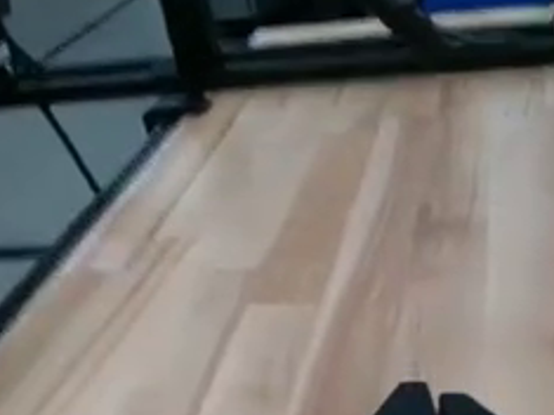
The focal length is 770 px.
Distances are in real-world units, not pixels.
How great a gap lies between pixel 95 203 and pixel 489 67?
361mm

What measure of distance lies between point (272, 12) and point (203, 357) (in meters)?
2.65

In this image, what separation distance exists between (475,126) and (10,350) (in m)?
0.36

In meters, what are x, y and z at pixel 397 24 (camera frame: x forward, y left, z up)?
(0.693, -0.109, 0.161)

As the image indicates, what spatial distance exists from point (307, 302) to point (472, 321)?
0.09m

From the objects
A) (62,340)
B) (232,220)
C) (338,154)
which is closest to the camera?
(62,340)

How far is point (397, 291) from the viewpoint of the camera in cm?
41.8

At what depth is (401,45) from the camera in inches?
28.73

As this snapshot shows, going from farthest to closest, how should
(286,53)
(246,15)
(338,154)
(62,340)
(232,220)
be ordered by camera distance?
(246,15) → (286,53) → (338,154) → (232,220) → (62,340)

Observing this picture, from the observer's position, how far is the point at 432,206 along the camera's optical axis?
492 millimetres

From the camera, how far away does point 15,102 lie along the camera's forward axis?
83.9cm

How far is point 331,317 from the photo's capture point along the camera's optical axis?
1.338ft

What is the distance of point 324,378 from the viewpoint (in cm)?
36.6

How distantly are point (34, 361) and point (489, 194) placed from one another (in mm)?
293

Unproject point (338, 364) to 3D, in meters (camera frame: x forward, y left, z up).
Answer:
(0.373, -0.031, -0.078)

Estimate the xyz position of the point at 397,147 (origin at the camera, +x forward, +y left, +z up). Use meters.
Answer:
(0.577, -0.092, 0.044)

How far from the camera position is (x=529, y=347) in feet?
1.16

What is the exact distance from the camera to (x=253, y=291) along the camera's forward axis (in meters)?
0.45

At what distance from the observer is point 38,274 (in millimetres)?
512

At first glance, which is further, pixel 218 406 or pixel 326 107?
pixel 326 107

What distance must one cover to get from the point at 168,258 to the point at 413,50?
0.34m

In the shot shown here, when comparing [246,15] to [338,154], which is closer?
[338,154]
